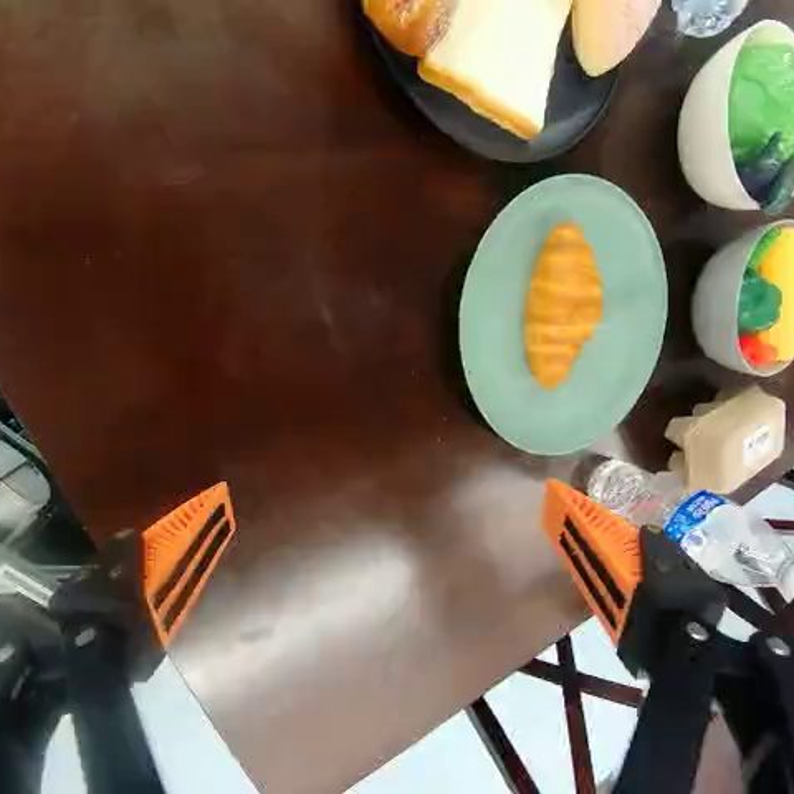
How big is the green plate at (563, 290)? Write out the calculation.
Physical size ≈ 26.3 cm
Endpoints: (563, 174), (563, 455)
Size in the image = 455 - 174 = 281 px
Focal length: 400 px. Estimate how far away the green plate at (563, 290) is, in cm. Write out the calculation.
Distance from the camera = focal length × physical size / size in the image = 400 × 26.3 / 281 = 37.4 cm
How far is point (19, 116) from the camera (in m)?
0.21
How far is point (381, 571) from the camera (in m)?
0.37
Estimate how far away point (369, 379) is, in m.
0.33
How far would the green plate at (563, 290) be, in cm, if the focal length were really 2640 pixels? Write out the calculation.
Distance from the camera = focal length × physical size / size in the image = 2640 × 26.3 / 281 = 247.1 cm
